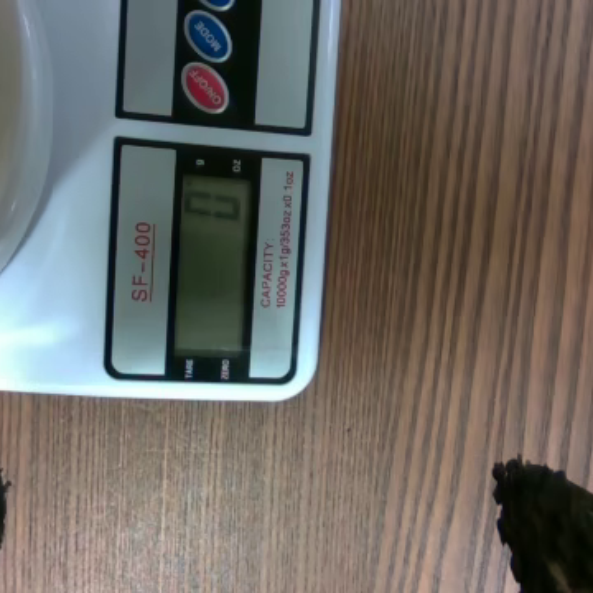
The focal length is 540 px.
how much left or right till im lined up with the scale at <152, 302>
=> 31 millimeters to the left
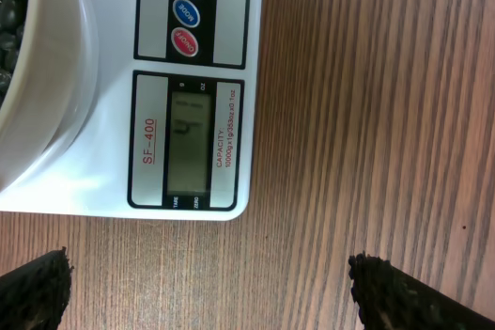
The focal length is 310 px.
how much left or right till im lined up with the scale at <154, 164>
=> 32 millimeters to the left
